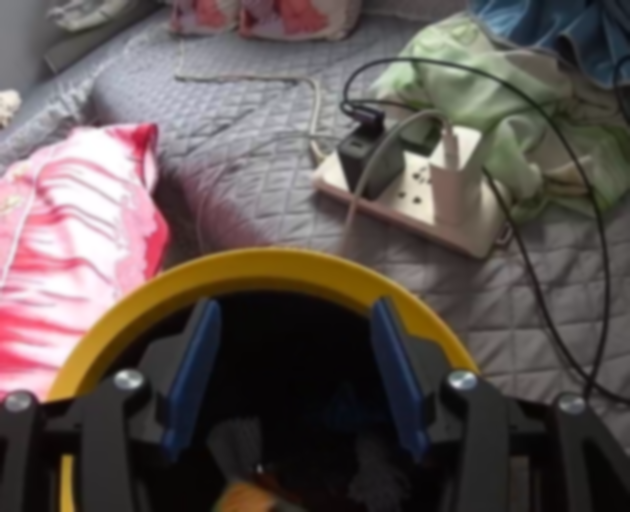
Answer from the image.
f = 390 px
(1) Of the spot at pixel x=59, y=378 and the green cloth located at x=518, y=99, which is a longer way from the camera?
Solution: the green cloth located at x=518, y=99
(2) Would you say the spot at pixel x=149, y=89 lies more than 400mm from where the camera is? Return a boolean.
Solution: true
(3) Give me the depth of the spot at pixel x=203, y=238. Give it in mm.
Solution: 510mm
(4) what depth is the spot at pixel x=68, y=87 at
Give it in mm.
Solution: 1224mm
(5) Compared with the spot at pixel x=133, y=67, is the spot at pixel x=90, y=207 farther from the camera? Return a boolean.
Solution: false
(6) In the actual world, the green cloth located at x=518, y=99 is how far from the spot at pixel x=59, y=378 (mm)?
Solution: 452mm
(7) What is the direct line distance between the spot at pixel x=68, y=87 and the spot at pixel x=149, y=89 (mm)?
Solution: 779mm
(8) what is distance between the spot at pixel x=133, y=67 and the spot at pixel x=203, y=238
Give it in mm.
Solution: 838mm
